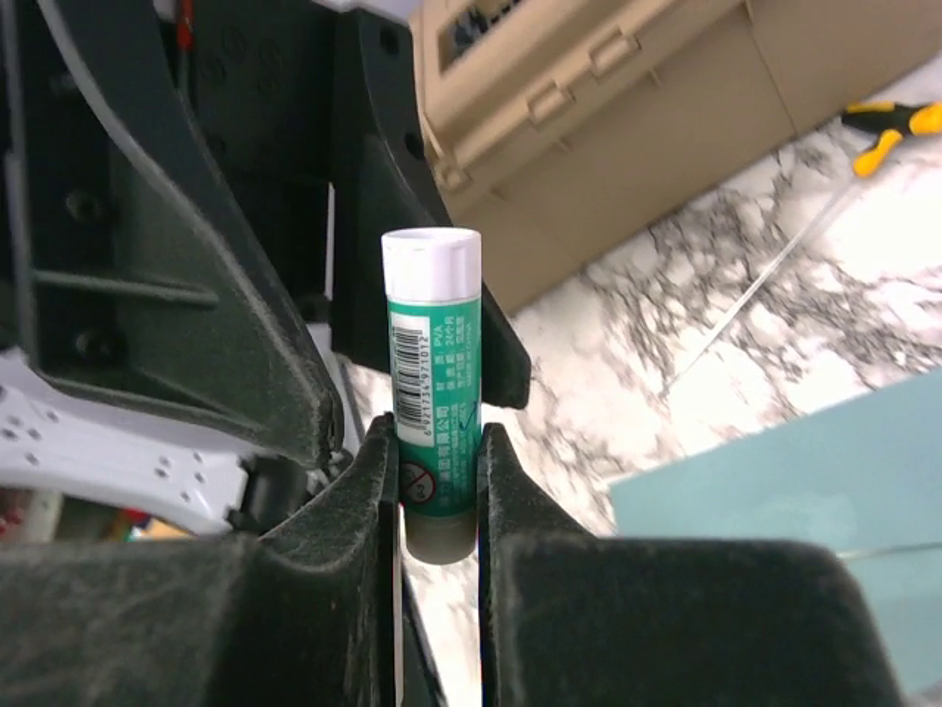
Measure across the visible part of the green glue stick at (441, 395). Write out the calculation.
Physical size ~ 1.8 cm
Edge pixels: (393, 397), (480, 395)
Apparent size = sqrt((480 - 393)**2 + (397 - 395)**2) = 87 px
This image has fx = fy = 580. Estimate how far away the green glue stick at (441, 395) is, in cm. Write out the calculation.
Depth = focal length * physical size / apparent size = 580 * 1.8 / 87 = 12.0 cm
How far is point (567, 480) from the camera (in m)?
0.463
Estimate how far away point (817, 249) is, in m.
0.405
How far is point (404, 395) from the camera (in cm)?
11.9
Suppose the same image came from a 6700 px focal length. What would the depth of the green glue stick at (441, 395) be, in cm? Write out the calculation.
Depth = focal length * physical size / apparent size = 6700 * 1.8 / 87 = 138.6 cm
